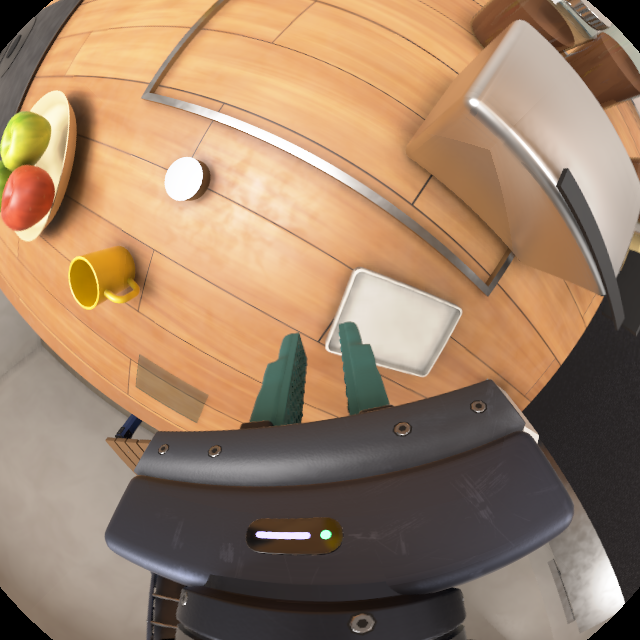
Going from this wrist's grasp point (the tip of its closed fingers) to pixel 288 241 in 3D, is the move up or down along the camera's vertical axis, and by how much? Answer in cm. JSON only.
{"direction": "up", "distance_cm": 11.7}

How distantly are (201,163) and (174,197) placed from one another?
0.06m

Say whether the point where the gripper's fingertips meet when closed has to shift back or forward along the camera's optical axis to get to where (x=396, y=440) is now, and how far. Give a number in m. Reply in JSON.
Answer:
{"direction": "back", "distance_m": 0.100}

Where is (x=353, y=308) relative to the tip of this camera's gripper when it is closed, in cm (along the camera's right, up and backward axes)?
(4.6, 3.0, -20.0)

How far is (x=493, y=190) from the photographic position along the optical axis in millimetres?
190

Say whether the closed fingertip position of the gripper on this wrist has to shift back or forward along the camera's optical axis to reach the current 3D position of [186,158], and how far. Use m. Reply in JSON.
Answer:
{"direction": "forward", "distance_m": 0.093}

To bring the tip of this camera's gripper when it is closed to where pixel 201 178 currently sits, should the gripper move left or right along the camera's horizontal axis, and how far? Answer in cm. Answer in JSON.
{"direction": "left", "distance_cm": 15.1}

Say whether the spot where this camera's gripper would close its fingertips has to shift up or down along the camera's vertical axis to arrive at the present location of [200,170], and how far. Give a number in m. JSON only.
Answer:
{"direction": "up", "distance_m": 0.202}

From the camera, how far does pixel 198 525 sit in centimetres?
3.7

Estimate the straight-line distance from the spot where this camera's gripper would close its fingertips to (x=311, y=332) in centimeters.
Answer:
22.1

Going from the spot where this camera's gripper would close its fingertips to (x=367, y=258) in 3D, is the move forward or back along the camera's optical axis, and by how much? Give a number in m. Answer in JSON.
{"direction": "forward", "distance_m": 0.175}

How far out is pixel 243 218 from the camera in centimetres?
30.5

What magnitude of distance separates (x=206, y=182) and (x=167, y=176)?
0.190 ft

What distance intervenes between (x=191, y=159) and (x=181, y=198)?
0.176 feet

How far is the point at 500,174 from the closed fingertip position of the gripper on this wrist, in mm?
213

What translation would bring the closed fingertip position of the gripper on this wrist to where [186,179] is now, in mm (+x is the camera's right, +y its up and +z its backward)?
(-174, 195, -105)

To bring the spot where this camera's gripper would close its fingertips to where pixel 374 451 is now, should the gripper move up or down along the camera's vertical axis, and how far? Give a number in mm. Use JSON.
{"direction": "down", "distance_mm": 16}

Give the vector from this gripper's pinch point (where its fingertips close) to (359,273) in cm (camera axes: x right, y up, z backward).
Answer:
(5.2, 7.6, -17.9)

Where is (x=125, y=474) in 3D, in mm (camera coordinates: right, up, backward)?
(-1604, -1274, -1349)

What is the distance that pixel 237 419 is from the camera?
45.4 centimetres
